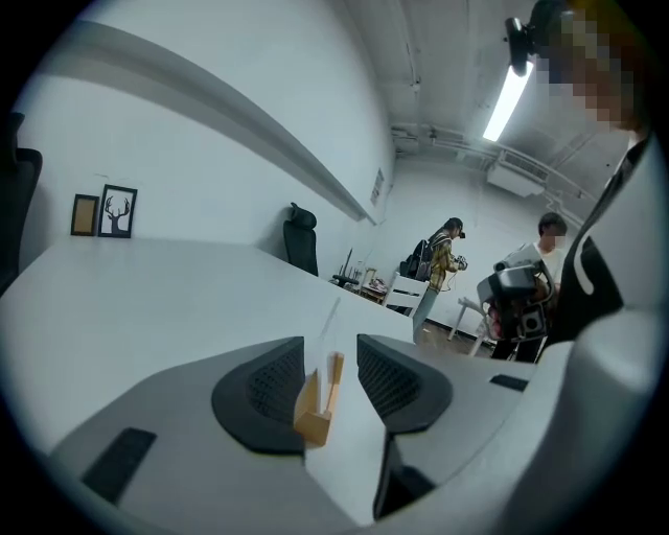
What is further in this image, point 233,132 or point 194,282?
point 233,132

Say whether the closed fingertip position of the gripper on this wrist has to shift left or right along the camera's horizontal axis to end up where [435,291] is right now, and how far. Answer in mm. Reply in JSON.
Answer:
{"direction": "right", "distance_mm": 995}

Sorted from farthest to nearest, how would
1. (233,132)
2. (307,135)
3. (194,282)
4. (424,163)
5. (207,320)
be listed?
1. (424,163)
2. (307,135)
3. (233,132)
4. (194,282)
5. (207,320)

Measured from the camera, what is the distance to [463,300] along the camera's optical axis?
1876 mm

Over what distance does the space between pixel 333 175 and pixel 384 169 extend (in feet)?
4.682

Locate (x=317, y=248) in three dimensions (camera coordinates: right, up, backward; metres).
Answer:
(-0.169, 0.174, -1.614)

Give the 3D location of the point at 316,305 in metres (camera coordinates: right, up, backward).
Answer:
(-0.051, -0.120, -0.454)

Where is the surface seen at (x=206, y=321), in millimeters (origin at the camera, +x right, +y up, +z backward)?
(-230, -102, -231)

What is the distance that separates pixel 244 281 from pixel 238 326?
0.218m

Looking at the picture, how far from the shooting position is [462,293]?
2205mm

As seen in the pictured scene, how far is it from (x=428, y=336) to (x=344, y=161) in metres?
2.450

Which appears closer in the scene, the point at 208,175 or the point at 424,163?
the point at 208,175

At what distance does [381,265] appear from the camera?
9.129 ft

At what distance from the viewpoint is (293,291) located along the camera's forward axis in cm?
50.7

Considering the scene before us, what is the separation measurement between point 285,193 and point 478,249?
2947 mm

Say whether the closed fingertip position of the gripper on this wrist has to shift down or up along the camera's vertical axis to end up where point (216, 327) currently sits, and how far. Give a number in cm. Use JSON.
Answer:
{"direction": "down", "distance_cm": 5.7}

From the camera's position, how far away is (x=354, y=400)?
7.15 inches

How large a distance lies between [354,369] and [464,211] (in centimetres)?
308.6

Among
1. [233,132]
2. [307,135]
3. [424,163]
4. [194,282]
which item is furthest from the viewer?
[424,163]

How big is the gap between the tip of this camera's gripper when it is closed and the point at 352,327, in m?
0.306

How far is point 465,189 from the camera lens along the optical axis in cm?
209.5

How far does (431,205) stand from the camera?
2376mm

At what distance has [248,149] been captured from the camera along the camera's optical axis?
2.238 ft

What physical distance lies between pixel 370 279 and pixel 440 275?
997 mm

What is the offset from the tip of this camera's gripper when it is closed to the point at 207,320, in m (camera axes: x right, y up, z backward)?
(-0.238, -0.048, -0.125)

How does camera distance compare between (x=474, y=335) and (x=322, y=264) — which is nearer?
(x=322, y=264)

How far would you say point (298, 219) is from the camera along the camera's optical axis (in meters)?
1.049
